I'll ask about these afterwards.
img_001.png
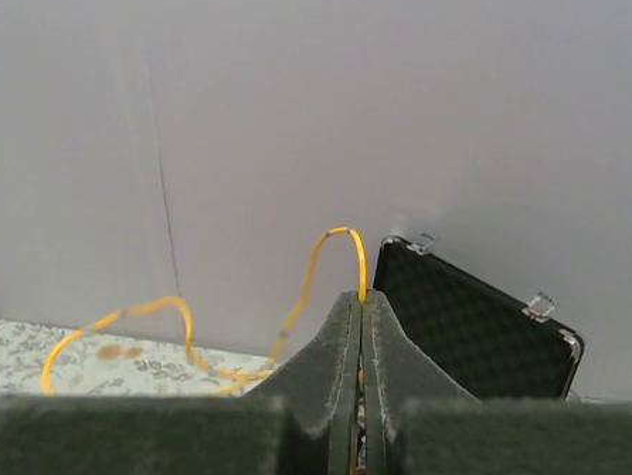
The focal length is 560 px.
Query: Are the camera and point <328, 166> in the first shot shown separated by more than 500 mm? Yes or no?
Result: yes
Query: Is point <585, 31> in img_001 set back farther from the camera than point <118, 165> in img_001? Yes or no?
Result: no
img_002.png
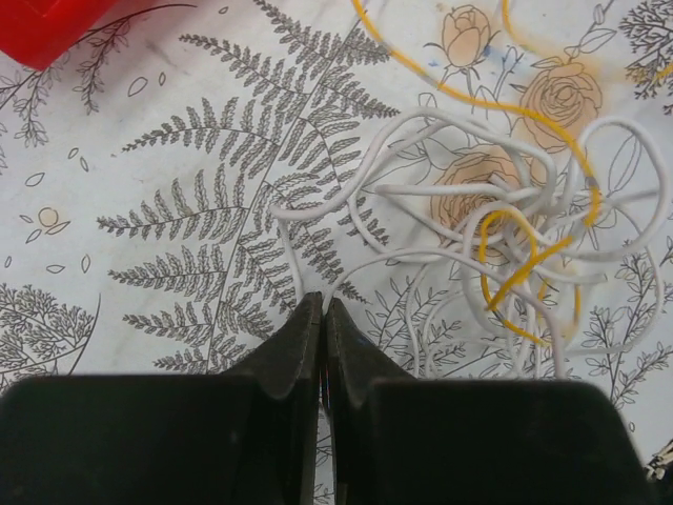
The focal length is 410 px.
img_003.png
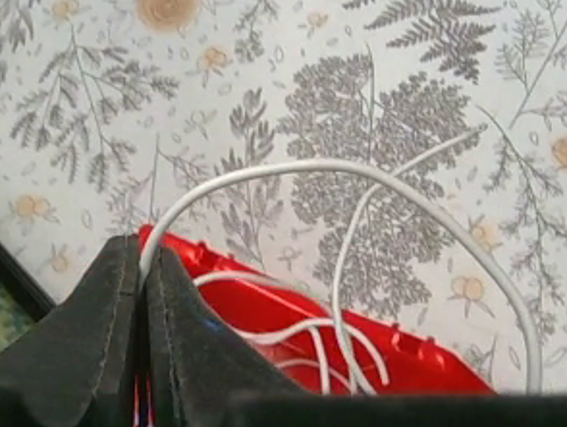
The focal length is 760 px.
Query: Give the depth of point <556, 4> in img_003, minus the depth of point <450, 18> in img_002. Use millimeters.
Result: 326 mm
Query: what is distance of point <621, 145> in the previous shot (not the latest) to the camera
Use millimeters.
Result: around 139 mm
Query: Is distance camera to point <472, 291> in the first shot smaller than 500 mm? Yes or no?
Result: no
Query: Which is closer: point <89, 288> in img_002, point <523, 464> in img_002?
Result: point <523, 464> in img_002
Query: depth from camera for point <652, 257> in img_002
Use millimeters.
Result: around 145 mm
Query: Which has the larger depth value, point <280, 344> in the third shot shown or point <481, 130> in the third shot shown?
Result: point <481, 130> in the third shot shown
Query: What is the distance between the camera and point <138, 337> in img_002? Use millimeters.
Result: around 158 mm
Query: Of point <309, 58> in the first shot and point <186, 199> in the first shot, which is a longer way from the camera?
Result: point <186, 199> in the first shot
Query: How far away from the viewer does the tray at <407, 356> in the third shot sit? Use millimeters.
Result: around 314 mm
